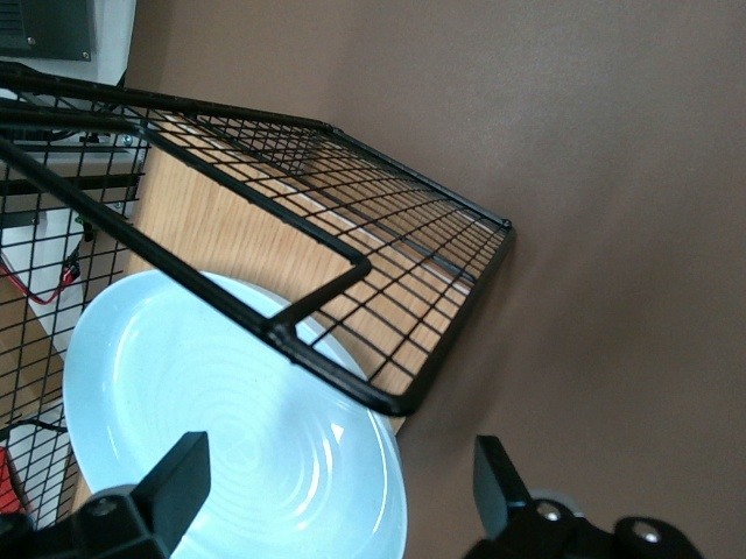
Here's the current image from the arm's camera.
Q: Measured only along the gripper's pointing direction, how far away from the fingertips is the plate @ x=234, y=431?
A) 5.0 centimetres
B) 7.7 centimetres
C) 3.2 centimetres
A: A) 5.0 centimetres
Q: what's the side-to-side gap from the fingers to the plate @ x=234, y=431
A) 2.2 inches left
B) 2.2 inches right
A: A) 2.2 inches left
